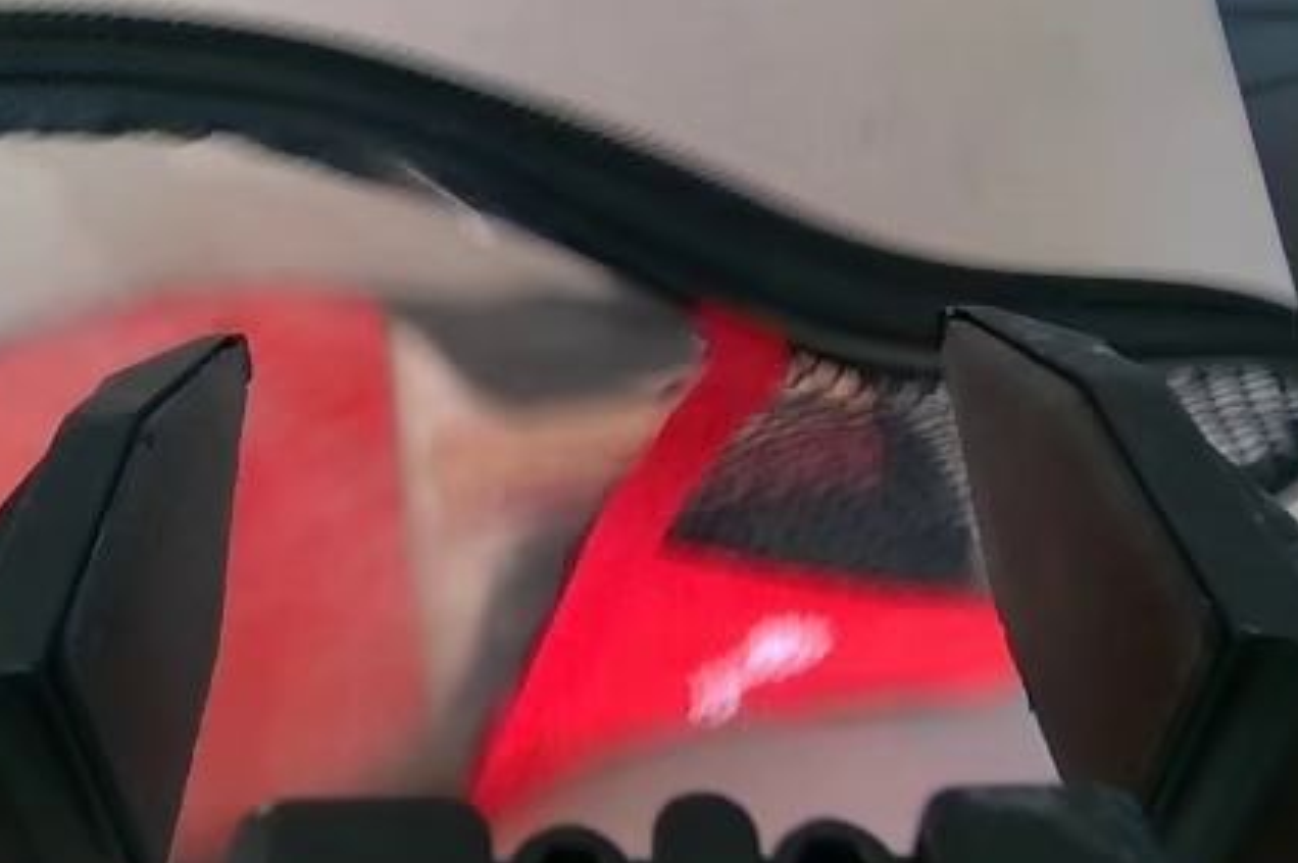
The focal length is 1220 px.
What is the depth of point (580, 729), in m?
0.258
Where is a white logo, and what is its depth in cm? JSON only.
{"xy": [788, 644], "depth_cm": 26.8}
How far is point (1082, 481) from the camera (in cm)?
9.8
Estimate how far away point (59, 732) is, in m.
0.080
